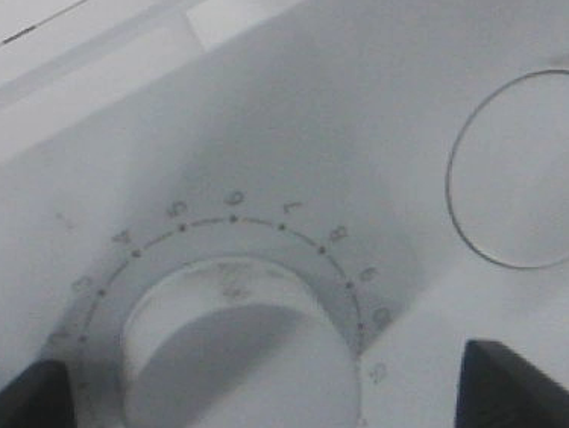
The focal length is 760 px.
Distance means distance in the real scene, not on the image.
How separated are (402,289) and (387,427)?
1.05 inches

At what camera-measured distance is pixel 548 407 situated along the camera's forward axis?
0.100m

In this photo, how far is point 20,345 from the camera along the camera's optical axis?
0.385 ft

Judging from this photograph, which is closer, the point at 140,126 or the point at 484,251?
the point at 140,126

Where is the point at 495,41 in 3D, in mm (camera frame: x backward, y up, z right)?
(-124, 28, 34)

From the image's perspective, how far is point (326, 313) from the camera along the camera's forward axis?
0.425ft

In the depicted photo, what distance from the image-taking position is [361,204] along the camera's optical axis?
126mm

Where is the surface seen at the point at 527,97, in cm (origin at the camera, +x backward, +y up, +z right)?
(-12.8, 1.9, 4.0)

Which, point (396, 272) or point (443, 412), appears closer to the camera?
point (443, 412)

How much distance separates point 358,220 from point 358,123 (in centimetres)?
1.6

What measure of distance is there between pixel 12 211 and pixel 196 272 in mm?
29

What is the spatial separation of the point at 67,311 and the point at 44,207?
0.057 feet

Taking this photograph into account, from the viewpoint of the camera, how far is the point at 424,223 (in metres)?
0.130

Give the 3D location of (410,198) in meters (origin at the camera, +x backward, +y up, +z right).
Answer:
(-0.128, 0.003, 0.021)

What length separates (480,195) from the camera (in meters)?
0.131

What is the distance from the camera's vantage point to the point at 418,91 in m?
0.123

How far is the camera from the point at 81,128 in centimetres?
11.1

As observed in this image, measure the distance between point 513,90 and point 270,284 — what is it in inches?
2.04

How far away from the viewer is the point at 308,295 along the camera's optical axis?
0.390 ft

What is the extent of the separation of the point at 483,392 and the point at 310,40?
57mm
